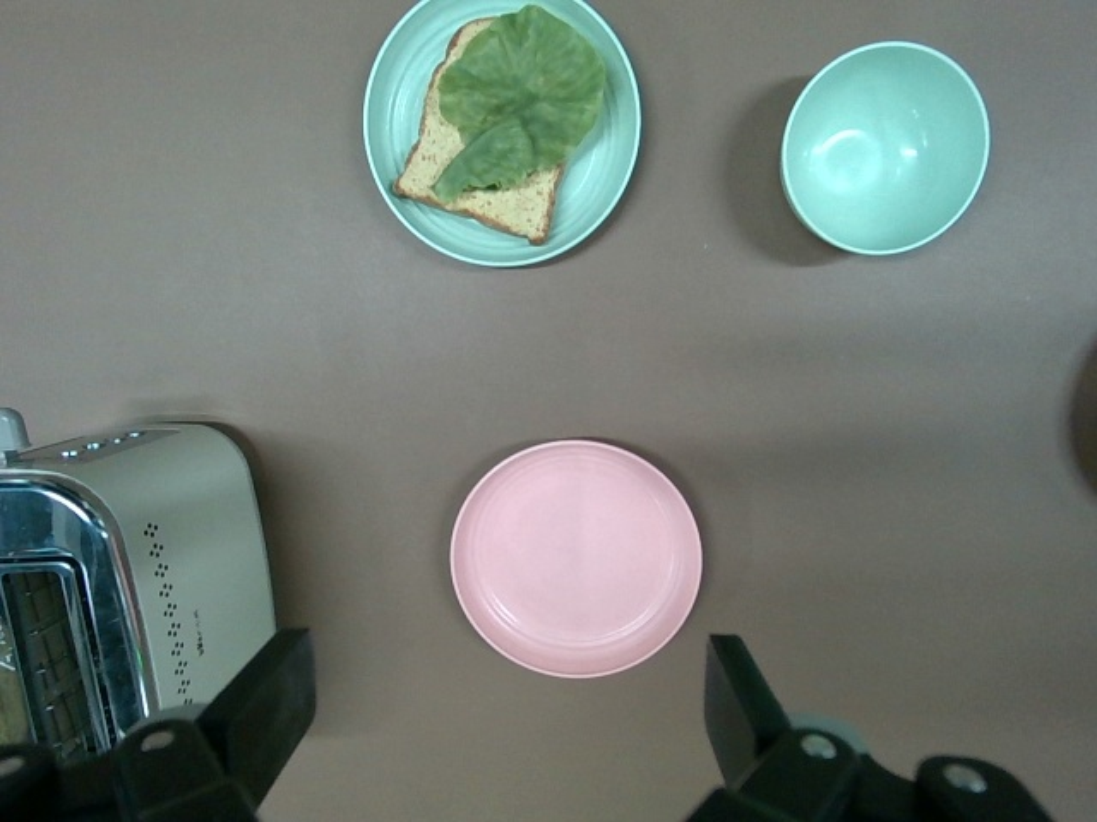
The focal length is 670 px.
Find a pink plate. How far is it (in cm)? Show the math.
Position in the image: (576, 543)
Endpoints: (451, 559), (701, 559)
Apparent size = 701 - 451 = 250 px
Physical size: about 20.0 cm
Depth = focal length * physical size / apparent size = 670 * 20.0 / 250 = 53.6 cm
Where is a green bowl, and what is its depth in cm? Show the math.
Position in the image: (885, 149)
Endpoints: (885, 43), (885, 254)
Apparent size = 254 - 43 = 211 px
Physical size: about 13.6 cm
Depth = focal length * physical size / apparent size = 670 * 13.6 / 211 = 43.2 cm
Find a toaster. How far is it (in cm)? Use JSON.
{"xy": [134, 577], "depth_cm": 38.7}
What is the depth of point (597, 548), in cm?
54.3
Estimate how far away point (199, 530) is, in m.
0.45
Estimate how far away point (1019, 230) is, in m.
0.49
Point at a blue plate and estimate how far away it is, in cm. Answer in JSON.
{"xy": [600, 170], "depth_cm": 48.8}
